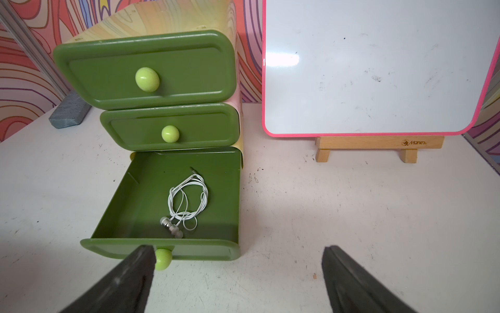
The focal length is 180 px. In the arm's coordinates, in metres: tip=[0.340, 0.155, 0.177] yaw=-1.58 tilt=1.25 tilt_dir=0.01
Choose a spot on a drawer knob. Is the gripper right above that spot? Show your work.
Drawer knob: pixel (146, 76)
Spot straight below the gripper: (250, 305)
Gap right in the image ≈ -0.110 m
Gap up in the image ≈ 0.170 m
Image right, in the arm's axes = (cos(yaw), sin(yaw)) = (cos(-1.58), sin(-1.58)) = (-0.009, -1.000)
Image up, in the arm's axes = (-sin(yaw), cos(yaw)) = (1.000, -0.009)
Move = gap right · image right + gap up · image up = -0.110 · (-0.009, -1.000) + 0.170 · (1.000, -0.009) = (0.171, 0.108) m
New position = tip + move = (0.340, 0.155) + (0.171, 0.108) = (0.511, 0.263) m
Length of the move = √(0.171² + 0.108²) = 0.202 m
Lined up (within 0.02 m)? 0.202 ≥ 0.02, so no
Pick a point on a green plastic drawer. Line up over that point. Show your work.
Green plastic drawer: pixel (207, 124)
Spot straight below the gripper: (250, 305)
Gap right in the image ≈ -0.057 m
Gap up in the image ≈ 0.185 m
Image right, in the arm's axes = (cos(yaw), sin(yaw)) = (cos(-1.58), sin(-1.58)) = (-0.009, -1.000)
Image up, in the arm's axes = (-sin(yaw), cos(yaw)) = (1.000, -0.009)
Move = gap right · image right + gap up · image up = -0.057 · (-0.009, -1.000) + 0.185 · (1.000, -0.009) = (0.186, 0.055) m
New position = tip + move = (0.340, 0.155) + (0.186, 0.055) = (0.526, 0.210) m
Length of the move = √(0.186² + 0.055²) = 0.194 m
Already lined up (within 0.02 m)? 0.194 ≥ 0.02, so no
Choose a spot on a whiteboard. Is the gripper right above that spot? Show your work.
Whiteboard: pixel (384, 66)
Spot straight below the gripper: (250, 305)
Gap right in the image ≈ 0.227 m
Gap up in the image ≈ 0.264 m
Image right, in the arm's axes = (cos(yaw), sin(yaw)) = (cos(-1.58), sin(-1.58)) = (-0.009, -1.000)
Image up, in the arm's axes = (-sin(yaw), cos(yaw)) = (1.000, -0.009)
Move = gap right · image right + gap up · image up = 0.227 · (-0.009, -1.000) + 0.264 · (1.000, -0.009) = (0.262, -0.229) m
New position = tip + move = (0.340, 0.155) + (0.262, -0.229) = (0.602, -0.074) m
Length of the move = √(0.262² + (-0.229)²) = 0.348 m
Lined up (within 0.02 m)? 0.348 ≥ 0.02, so no
